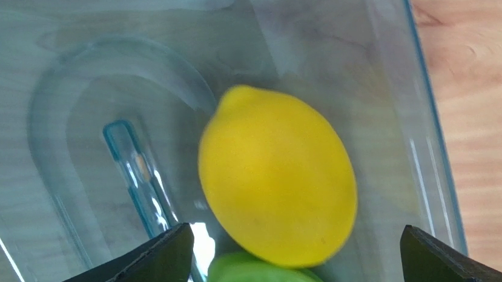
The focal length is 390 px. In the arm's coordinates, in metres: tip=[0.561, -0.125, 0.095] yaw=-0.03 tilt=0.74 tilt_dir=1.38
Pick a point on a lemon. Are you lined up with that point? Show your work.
Lemon: pixel (277, 177)
Spot straight below the gripper: (290, 222)
Gap right in the image ~ -0.006 m
Gap up in the image ~ 0.020 m
Image right, in the arm's axes = (cos(yaw), sin(yaw)) = (cos(-0.03), sin(-0.03)) = (1.000, -0.030)
Image up, in the arm's axes = (-sin(yaw), cos(yaw)) = (0.030, 1.000)
Move = gap right * image right + gap up * image up = -0.006 * (1.000, -0.030) + 0.020 * (0.030, 1.000) = (-0.005, 0.020) m
Goal = tip + move = (0.561, -0.125) + (-0.005, 0.020) = (0.556, -0.105) m
Distance to move = sqrt((-0.005)**2 + 0.020**2) = 0.021 m
Lined up (within 0.02 m)? 0.021 >= 0.02, so no
